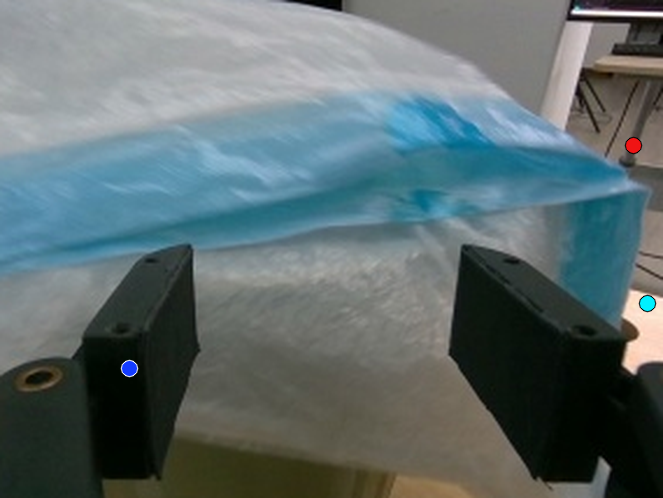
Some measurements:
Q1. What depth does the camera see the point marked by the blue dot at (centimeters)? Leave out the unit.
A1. 6.9

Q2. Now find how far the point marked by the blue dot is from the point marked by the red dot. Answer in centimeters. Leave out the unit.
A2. 189.7

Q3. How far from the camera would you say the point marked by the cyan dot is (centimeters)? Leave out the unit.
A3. 50.9

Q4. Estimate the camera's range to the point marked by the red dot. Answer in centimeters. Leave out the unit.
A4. 166.9

